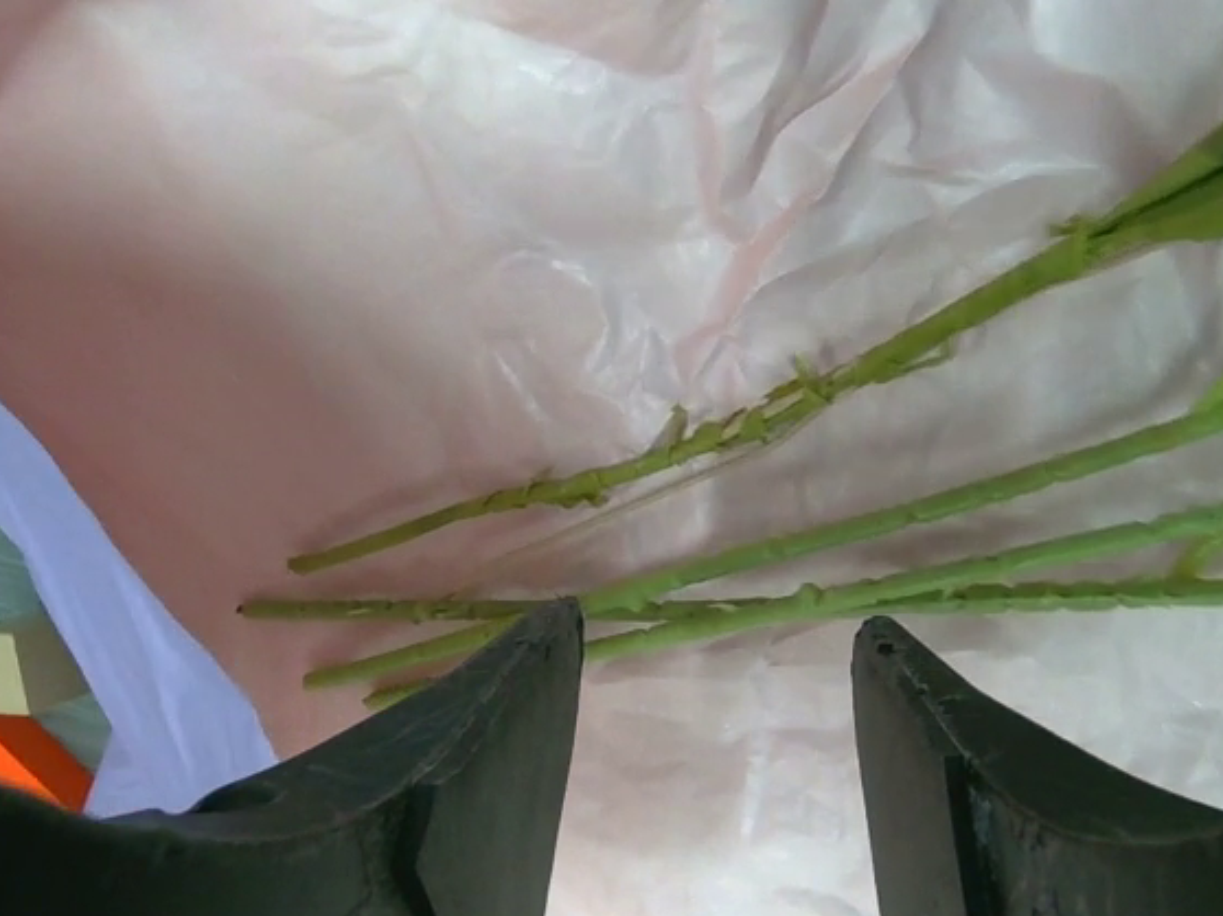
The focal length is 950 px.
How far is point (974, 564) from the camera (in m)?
0.18
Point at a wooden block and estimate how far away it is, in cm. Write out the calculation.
Pixel: (25, 678)
Edge pixels: (11, 621), (32, 713)
Size in pixels = sqrt((32 - 11)^2 + (713 - 621)^2) = 94 px
Real size: about 2.7 cm
Distance = focal length * real size / size in pixels = 950 * 2.7 / 94 = 27.3 cm
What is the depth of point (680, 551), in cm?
21.2
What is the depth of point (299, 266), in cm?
21.0
